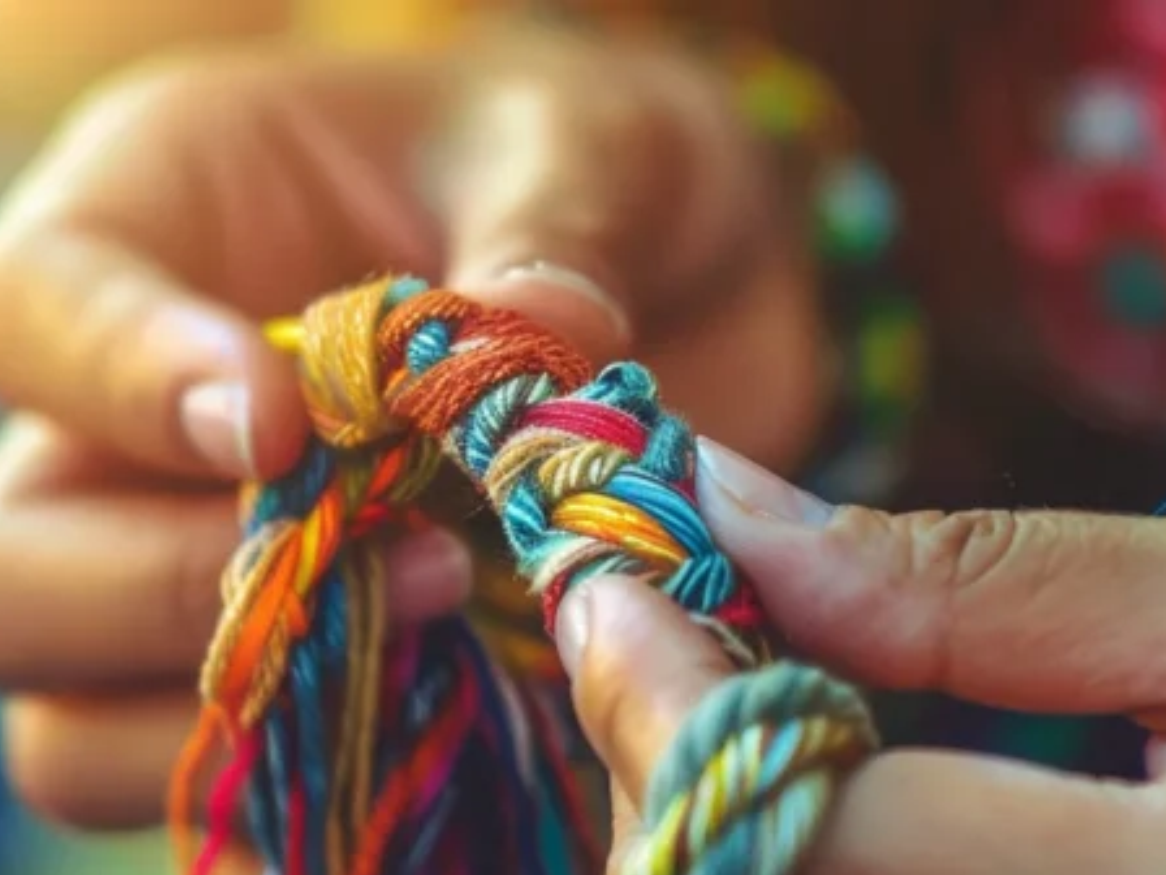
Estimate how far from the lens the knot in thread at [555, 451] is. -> About 22.0 cm from the camera.
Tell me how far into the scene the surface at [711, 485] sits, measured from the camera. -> 21.6 cm from the camera.
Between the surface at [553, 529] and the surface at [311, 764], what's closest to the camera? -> I'd say the surface at [553, 529].
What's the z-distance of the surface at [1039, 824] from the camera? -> It's about 19.0 cm away.
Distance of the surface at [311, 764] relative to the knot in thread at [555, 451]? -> That's roughly 6.7 cm.
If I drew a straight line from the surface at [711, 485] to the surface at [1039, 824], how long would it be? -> About 5.0 cm apart.
